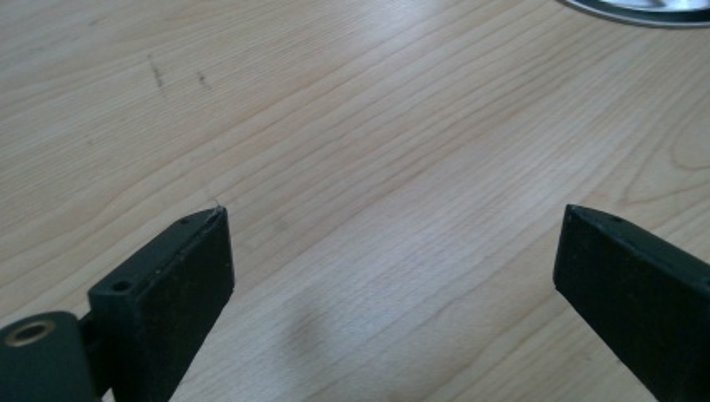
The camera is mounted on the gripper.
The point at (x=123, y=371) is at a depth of 0.061m.
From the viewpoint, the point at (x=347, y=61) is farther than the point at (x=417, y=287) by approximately 0.056m.
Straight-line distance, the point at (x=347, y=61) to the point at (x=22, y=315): 0.180m.
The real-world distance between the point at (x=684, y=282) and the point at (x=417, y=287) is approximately 0.080m.
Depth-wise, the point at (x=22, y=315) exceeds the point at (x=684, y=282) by 0.082m.
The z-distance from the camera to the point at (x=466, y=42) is 0.186m.
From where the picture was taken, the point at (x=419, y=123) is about 0.165m away.
